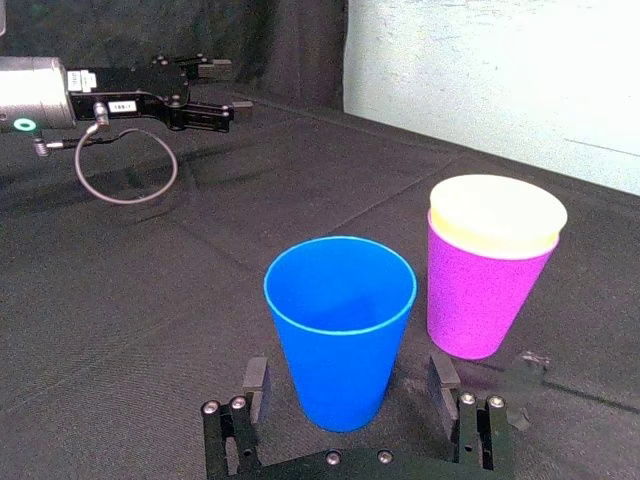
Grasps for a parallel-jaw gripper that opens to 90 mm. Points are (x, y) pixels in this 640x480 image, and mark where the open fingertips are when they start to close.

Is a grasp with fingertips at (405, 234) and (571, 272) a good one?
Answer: Yes

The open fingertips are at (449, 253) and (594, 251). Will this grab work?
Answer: No

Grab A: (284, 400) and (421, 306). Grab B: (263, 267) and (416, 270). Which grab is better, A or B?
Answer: A

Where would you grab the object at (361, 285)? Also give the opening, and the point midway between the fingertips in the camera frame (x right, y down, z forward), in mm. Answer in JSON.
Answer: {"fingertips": [[247, 327], [432, 329]], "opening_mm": 85, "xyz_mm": [7, 38, 182]}

